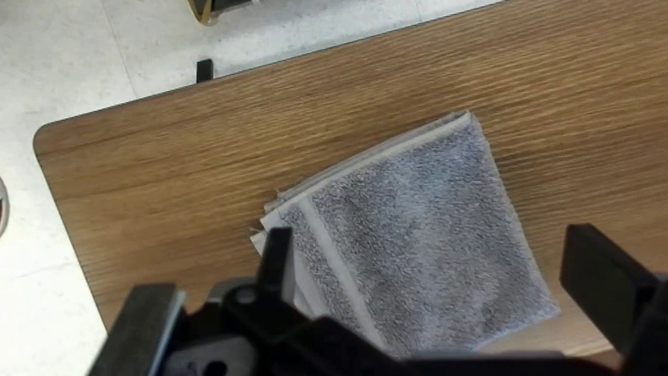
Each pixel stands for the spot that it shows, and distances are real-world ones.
What's the spatial distance between the point at column 483, row 54 and the point at column 536, row 24? -> 41 mm
Seen from the camera, which is farther off, the point at column 483, row 54 or the point at column 195, row 46? -> the point at column 195, row 46
Length of the straight line joining the point at column 195, row 46 and the point at column 200, row 99? -> 766 mm
Need depth of the point at column 284, row 74 from the camera. -> 360 mm
What's the range from the camera to the point at column 536, row 24? -> 346 mm
How far back from the lens is the point at column 200, row 99? -> 364 mm
need distance the point at column 284, row 74 to the point at column 469, row 133 -> 137 mm
